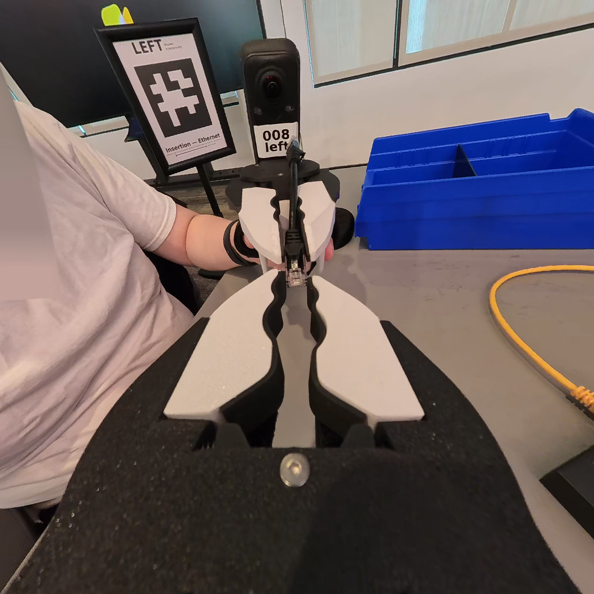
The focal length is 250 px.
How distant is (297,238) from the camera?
0.487 feet

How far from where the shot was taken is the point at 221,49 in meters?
1.26

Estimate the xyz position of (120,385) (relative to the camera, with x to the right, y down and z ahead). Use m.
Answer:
(-0.226, 0.114, 0.319)

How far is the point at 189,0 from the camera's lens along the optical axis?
3.816 ft

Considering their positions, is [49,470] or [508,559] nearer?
[508,559]

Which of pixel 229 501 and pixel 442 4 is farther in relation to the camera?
pixel 442 4

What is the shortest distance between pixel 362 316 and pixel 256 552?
0.239ft

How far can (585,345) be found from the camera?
0.22 m

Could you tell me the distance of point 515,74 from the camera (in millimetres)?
1951

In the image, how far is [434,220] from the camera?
0.32 metres

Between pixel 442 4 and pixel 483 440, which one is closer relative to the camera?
pixel 483 440

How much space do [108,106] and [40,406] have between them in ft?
6.62

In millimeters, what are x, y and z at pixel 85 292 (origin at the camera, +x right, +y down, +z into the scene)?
(-249, -5, 294)

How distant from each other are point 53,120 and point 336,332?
0.46 m

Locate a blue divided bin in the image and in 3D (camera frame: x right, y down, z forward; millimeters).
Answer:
[475, 205], at (209, -106, 291)

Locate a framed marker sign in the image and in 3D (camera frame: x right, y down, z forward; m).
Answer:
(170, 96), at (-0.345, -0.547, 0.681)

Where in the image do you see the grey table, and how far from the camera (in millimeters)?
(418, 321), 272 millimeters

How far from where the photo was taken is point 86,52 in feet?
4.49

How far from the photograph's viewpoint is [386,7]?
6.287 ft

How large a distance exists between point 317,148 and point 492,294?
9.305ft

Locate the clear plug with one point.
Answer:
(294, 276)
